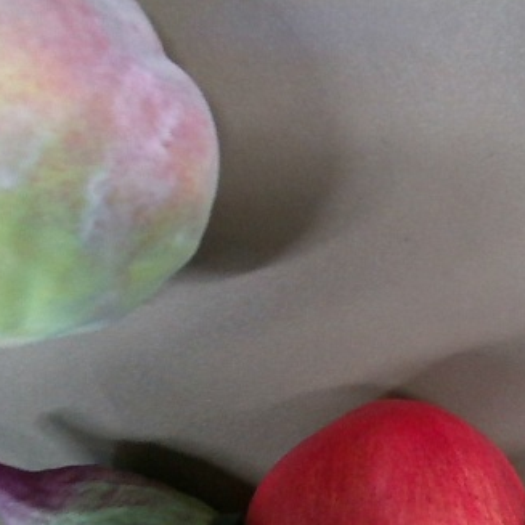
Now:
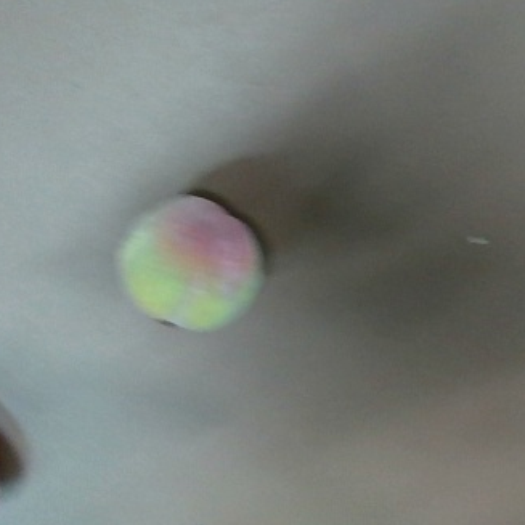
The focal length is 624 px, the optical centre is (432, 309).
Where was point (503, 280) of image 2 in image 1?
out of view
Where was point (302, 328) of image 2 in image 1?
[219, 414]
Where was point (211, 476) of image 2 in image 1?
out of view
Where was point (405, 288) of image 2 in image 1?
[510, 366]
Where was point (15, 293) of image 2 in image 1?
out of view
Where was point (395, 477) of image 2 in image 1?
out of view
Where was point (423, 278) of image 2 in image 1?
out of view
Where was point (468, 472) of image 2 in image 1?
out of view
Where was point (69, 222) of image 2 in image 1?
out of view
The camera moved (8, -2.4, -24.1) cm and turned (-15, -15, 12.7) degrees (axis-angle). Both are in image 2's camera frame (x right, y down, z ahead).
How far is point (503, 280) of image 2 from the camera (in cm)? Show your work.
Match in image 1: out of view, so can't triangulate
Depth by eye ≈ 38.4 cm
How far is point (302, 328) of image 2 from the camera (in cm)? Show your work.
Match in image 1: (219, 414)
Lens distortion: small
Without the rotation = (219, 414) rotated by (15, 15, -12.7) degrees = (400, 273)
Parallax in x = 400 − 302 = 98 px
Pixels from centre = 400 − 432 = -32 px
Depth = (focal length × move right − pixels from centre × move ahead) ÷ parallax = (624 × 8 − (-32) × (-24.1)) ÷ 98 = (4992 − 771.2) ÷ 98 = 4220.8 ÷ 98 = 43.1 cm
